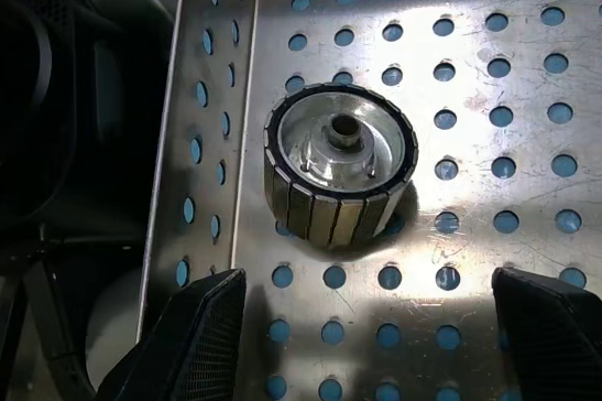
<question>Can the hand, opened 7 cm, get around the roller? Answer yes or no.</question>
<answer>Yes.</answer>
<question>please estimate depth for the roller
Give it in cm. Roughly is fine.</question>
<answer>About 10 cm.</answer>
